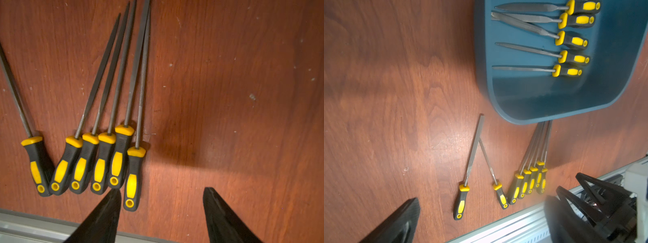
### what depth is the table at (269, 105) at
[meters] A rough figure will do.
0.12

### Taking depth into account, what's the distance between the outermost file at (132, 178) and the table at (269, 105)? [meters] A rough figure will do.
0.14

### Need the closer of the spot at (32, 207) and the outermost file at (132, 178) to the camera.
outermost file at (132, 178)

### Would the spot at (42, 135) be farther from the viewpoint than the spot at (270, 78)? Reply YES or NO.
YES

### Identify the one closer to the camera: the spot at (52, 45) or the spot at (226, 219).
spot at (226, 219)

